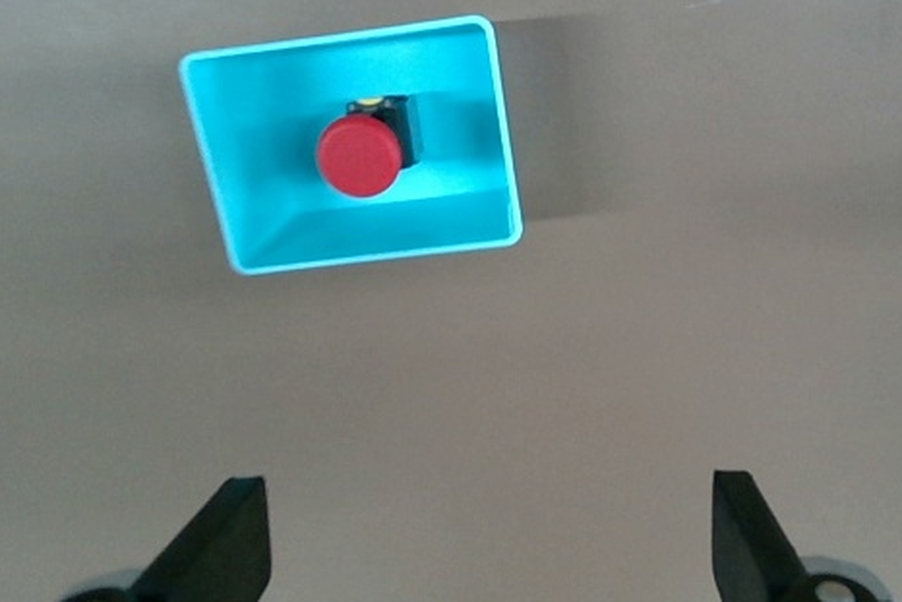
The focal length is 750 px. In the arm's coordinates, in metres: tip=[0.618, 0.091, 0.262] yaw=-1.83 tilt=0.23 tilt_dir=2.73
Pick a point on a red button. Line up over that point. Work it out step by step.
Red button: pixel (359, 157)
Where the gripper would land: (539, 171)
Gap right in the picture ≈ -0.080 m
Gap up in the picture ≈ 0.027 m
Picture right, in the arm's axes = (cos(yaw), sin(yaw)) = (cos(-1.83), sin(-1.83)) = (-0.256, -0.967)
Picture up, in the arm's axes = (-sin(yaw), cos(yaw)) = (0.967, -0.256)
Move = gap right * picture right + gap up * picture up = -0.080 * (-0.256, -0.967) + 0.027 * (0.967, -0.256) = (0.047, 0.070) m
Goal = tip + move = (0.618, 0.091) + (0.047, 0.070) = (0.665, 0.161) m
Length of the move = sqrt(0.047^2 + 0.070^2) = 0.084 m
Already lined up (within 0.02 m)? 0.084 >= 0.02, so no
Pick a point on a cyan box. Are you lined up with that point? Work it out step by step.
Cyan box: pixel (479, 151)
Where the gripper would land: (539, 171)
Gap right in the picture ≈ -0.034 m
Gap up in the picture ≈ 0.012 m
Picture right, in the arm's axes = (cos(yaw), sin(yaw)) = (cos(-1.83), sin(-1.83)) = (-0.256, -0.967)
Picture up, in the arm's axes = (-sin(yaw), cos(yaw)) = (0.967, -0.256)
Move = gap right * picture right + gap up * picture up = -0.034 * (-0.256, -0.967) + 0.012 * (0.967, -0.256) = (0.020, 0.030) m
Goal = tip + move = (0.618, 0.091) + (0.020, 0.030) = (0.638, 0.121) m
Length of the move = sqrt(0.020^2 + 0.030^2) = 0.036 m
Lined up (within 0.02 m)? 0.036 >= 0.02, so no
